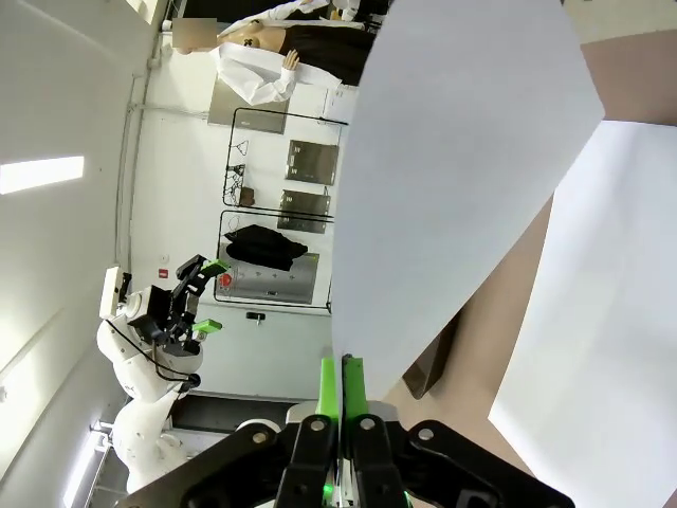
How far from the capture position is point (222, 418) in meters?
4.636

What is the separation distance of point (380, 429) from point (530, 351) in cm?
27.1

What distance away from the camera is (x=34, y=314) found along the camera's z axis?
2.198 meters

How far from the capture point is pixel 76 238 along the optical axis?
280.8cm

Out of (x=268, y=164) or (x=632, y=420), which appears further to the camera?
(x=268, y=164)

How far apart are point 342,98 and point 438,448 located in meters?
4.017

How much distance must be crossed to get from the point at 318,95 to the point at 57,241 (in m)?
2.963

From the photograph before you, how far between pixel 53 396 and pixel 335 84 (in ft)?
10.666

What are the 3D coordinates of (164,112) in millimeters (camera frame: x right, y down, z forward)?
(-1933, -1681, 3667)

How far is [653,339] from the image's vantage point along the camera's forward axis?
18.7 cm

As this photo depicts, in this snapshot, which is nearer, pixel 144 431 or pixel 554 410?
pixel 554 410

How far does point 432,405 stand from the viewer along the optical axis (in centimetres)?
47.8

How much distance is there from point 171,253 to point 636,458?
456.9cm

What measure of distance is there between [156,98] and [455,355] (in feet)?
14.126

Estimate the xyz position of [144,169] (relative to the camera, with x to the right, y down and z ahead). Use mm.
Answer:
(-2202, -1078, 3822)

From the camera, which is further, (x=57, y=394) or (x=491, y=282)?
(x=57, y=394)

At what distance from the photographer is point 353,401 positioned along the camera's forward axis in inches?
4.56

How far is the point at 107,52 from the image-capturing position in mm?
2488

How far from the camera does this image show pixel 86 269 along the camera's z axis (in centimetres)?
307.7

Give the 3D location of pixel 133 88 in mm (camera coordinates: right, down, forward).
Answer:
(-2153, -1848, 3280)

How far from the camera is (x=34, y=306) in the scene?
2187 millimetres

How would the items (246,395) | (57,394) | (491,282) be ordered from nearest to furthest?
(491,282)
(57,394)
(246,395)

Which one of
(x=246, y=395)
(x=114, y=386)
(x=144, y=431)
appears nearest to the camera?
(x=144, y=431)
